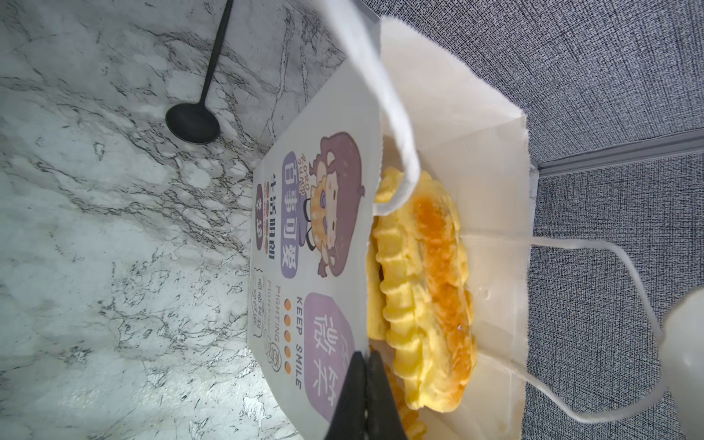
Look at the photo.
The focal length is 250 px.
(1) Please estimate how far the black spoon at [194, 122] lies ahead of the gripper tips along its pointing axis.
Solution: 0.231 metres.
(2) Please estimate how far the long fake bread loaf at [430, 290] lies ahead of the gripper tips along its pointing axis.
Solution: 0.045 metres.
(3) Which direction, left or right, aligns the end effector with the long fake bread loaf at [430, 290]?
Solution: Right.
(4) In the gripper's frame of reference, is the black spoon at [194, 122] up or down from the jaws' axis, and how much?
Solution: 0.061 metres up.
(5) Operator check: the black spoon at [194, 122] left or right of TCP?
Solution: Left.
